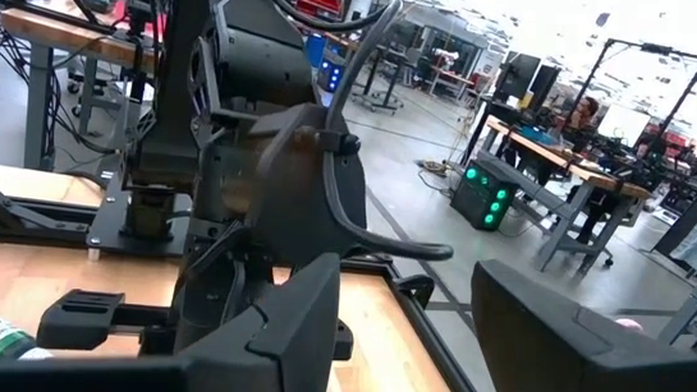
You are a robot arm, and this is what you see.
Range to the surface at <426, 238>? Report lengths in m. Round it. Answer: 3.0m
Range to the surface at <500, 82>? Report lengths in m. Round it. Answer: 4.0m
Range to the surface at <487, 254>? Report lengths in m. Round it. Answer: 3.0m
